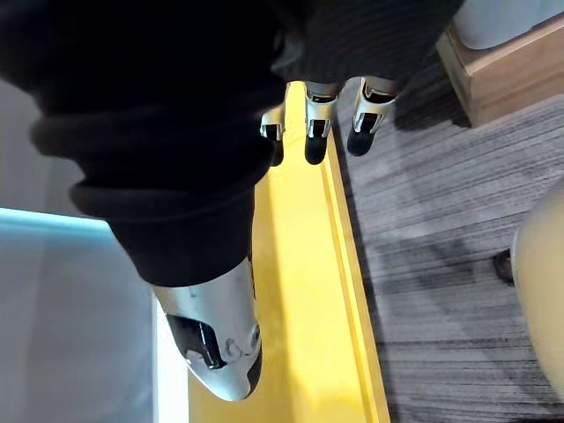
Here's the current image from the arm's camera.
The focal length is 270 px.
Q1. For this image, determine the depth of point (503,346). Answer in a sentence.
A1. I'd say 47.6 cm.

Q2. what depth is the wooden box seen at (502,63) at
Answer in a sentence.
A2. The camera is 38.9 cm from the wooden box seen at (502,63).

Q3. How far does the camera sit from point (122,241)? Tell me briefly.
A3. Somewhere near 6.8 cm.

